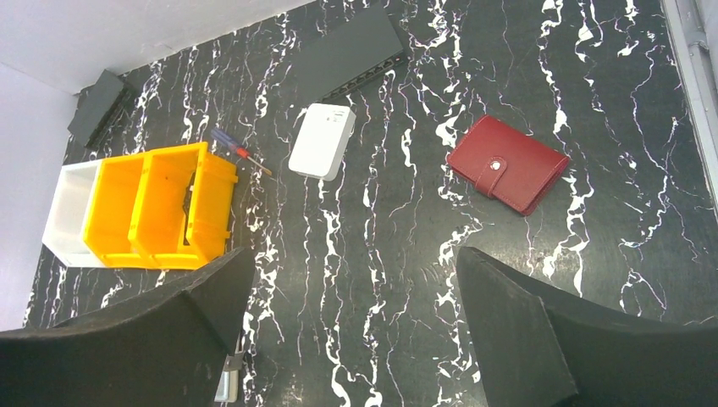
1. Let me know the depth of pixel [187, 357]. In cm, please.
9.1
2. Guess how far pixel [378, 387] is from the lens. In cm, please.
41.4
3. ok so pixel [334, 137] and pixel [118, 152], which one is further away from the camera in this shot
pixel [118, 152]
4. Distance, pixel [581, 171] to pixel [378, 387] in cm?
32.3
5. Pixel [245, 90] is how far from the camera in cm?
63.3
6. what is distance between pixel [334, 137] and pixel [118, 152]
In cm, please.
52.1
